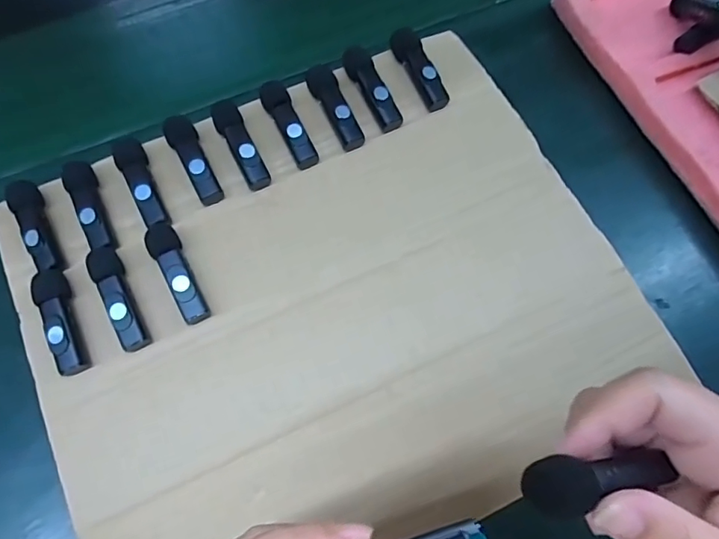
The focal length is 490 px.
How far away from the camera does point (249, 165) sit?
314 millimetres

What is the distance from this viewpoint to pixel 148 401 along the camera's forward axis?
27.4 centimetres

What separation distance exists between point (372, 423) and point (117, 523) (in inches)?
5.78

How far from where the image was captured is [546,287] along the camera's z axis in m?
0.309

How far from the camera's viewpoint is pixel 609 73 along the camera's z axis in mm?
408

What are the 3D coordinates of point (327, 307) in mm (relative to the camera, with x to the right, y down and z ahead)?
(-20, 23, 295)

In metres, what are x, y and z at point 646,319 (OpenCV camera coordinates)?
(0.172, 0.030, 0.307)

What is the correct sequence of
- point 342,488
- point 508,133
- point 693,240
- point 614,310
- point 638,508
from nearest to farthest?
1. point 638,508
2. point 342,488
3. point 614,310
4. point 508,133
5. point 693,240

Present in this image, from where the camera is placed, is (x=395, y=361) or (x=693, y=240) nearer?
(x=395, y=361)

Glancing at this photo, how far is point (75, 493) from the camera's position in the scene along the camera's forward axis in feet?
0.846

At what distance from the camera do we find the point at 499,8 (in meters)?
0.453

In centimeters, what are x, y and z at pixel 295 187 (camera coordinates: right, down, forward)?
(-4.3, -5.5, 32.4)

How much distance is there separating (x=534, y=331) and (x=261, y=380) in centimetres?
16.5

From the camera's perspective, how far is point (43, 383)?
27.5cm

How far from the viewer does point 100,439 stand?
0.876ft

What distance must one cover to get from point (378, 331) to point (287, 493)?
102 mm

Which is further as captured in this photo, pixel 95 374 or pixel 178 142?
pixel 178 142

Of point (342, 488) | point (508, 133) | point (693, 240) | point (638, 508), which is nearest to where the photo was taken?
point (638, 508)

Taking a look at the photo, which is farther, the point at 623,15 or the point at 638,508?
the point at 623,15

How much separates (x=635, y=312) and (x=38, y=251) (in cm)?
36.4

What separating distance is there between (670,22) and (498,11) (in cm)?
13.7

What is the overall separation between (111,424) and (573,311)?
10.94 inches

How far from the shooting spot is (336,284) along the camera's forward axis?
30.1 cm
